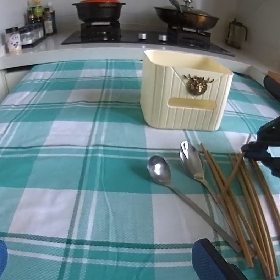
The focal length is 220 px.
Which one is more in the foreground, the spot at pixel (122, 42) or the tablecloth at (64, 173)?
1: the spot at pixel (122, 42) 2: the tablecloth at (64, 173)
2

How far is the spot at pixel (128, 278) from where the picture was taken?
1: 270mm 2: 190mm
2

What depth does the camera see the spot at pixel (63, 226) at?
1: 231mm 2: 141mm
1

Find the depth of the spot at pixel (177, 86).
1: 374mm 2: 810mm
1

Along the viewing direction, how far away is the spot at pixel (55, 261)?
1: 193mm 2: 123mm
1

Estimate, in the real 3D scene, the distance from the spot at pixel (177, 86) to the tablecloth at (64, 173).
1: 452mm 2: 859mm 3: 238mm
3

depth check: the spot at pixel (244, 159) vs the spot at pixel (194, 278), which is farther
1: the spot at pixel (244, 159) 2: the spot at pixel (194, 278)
1

